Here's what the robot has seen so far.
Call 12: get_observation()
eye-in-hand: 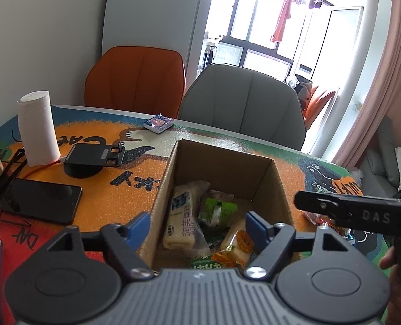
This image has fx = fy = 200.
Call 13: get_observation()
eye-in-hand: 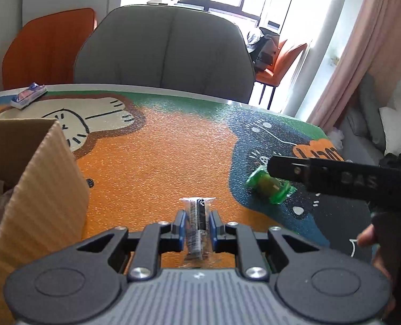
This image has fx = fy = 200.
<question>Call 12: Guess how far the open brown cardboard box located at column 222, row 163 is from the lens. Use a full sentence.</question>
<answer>The z-distance from the camera to the open brown cardboard box located at column 222, row 163 is 0.303 meters.</answer>
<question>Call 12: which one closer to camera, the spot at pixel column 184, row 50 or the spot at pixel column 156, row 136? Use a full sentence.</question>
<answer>Of the spot at pixel column 184, row 50 and the spot at pixel column 156, row 136, the one in front from the camera's view is the spot at pixel column 156, row 136.</answer>
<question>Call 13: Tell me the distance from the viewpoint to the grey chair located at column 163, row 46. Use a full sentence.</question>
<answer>The distance from the camera to the grey chair located at column 163, row 46 comes out to 0.461 meters.</answer>
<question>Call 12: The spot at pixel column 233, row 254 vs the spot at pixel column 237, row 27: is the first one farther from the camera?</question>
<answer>No.</answer>
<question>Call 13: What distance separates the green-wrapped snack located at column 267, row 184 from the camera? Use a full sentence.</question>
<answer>The z-distance from the camera to the green-wrapped snack located at column 267, row 184 is 0.198 meters.</answer>
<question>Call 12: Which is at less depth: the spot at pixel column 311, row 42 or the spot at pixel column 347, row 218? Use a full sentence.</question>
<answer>For the spot at pixel column 311, row 42 versus the spot at pixel column 347, row 218, closer to the camera is the spot at pixel column 347, row 218.</answer>
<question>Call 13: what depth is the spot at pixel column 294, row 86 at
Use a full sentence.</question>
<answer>The picture puts the spot at pixel column 294, row 86 at a depth of 1.536 meters.</answer>
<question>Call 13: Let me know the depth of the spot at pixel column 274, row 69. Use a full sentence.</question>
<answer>The estimated depth of the spot at pixel column 274, row 69 from the camera is 1.528 meters.</answer>
